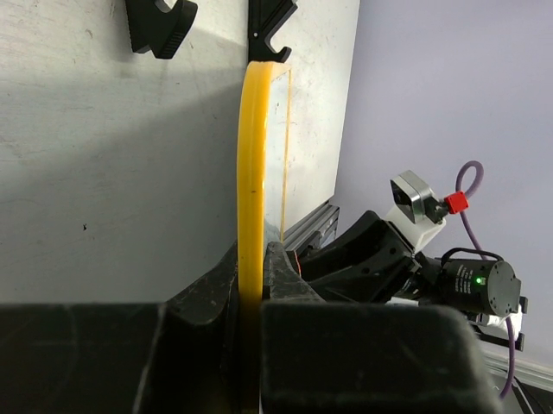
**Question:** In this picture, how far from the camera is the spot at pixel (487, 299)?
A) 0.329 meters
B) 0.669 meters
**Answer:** A) 0.329 meters

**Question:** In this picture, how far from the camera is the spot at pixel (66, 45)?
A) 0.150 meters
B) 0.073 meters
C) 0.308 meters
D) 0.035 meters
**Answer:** A) 0.150 meters

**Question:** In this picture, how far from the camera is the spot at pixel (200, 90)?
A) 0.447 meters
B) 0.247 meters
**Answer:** B) 0.247 meters

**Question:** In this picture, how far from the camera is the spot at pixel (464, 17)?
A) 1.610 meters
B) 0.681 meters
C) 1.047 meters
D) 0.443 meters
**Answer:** B) 0.681 meters

